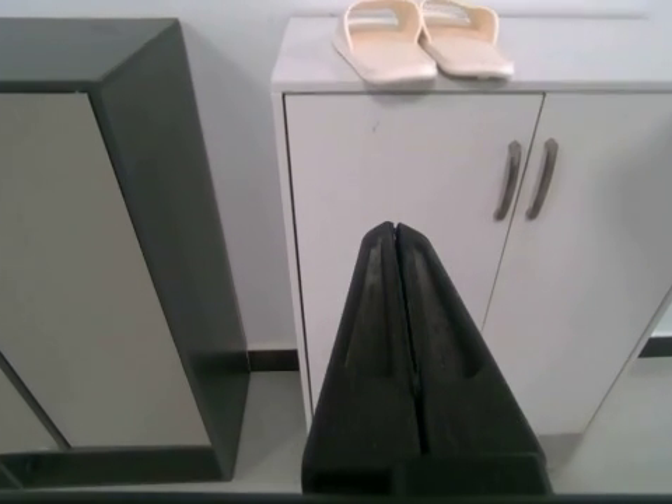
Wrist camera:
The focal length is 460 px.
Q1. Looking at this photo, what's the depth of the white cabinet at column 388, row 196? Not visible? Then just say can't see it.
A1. 45.8 cm

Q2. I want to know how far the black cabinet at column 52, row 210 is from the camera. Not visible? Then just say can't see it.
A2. 48.9 cm

